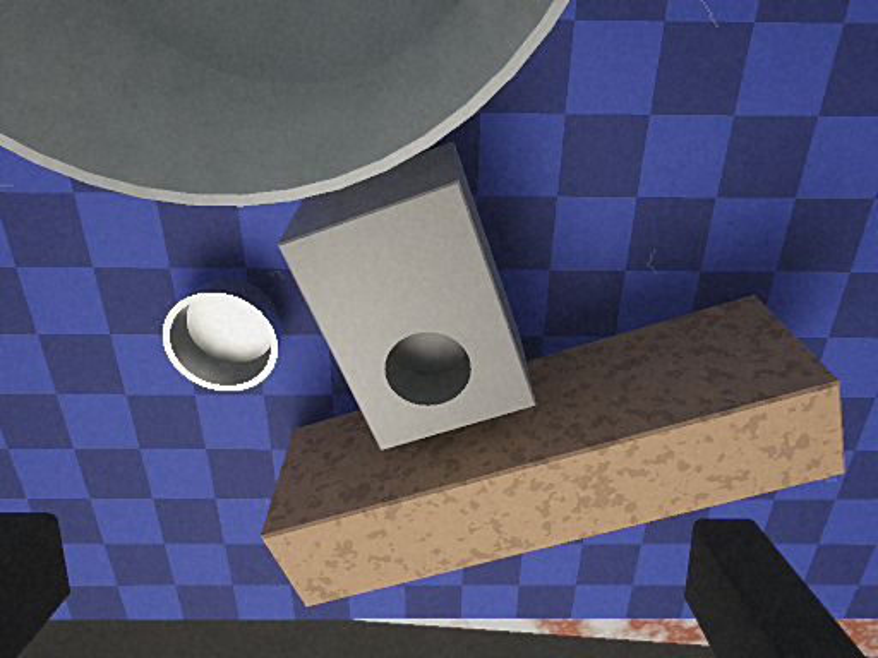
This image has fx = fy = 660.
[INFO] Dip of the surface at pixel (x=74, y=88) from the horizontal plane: 85 deg
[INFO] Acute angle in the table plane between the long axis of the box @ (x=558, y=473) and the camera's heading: 72 deg
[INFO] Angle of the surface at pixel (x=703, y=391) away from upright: 0 deg
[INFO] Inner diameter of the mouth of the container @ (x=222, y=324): 28 mm
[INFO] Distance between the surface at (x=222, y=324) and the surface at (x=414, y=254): 75 mm
